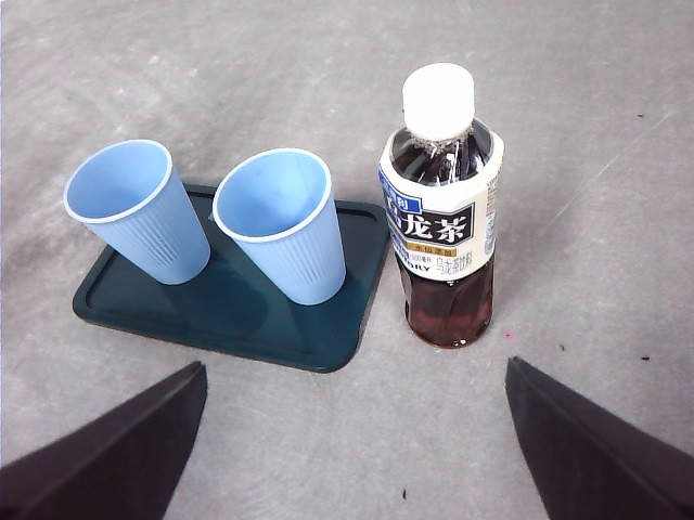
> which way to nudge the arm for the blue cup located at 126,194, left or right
left
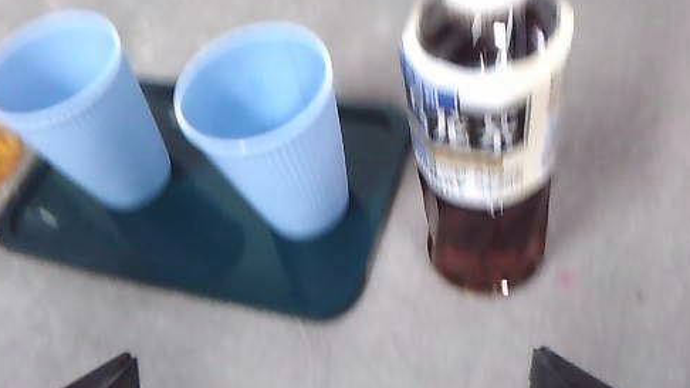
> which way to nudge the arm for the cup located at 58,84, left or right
left
